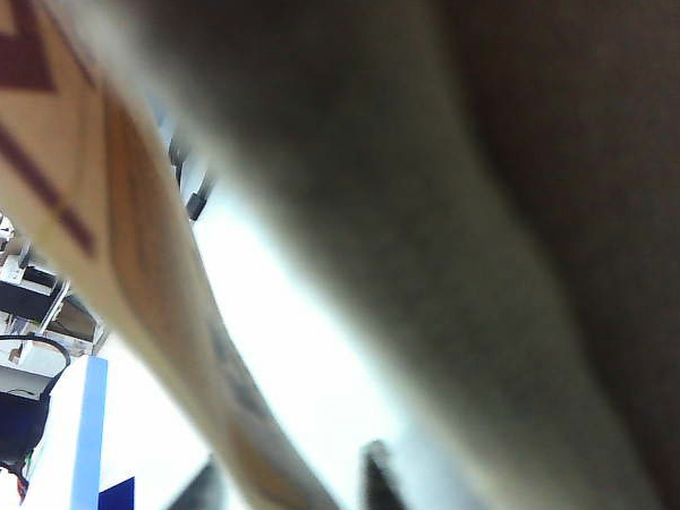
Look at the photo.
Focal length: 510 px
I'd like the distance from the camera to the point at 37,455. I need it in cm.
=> Looks like 46.5 cm.
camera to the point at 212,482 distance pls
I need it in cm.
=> About 8.7 cm from the camera.
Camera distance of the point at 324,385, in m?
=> Looks like 0.182 m.
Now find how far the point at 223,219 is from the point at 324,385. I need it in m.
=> It's about 0.185 m.
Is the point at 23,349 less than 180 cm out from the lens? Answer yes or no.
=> no
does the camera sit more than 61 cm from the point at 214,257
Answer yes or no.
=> no
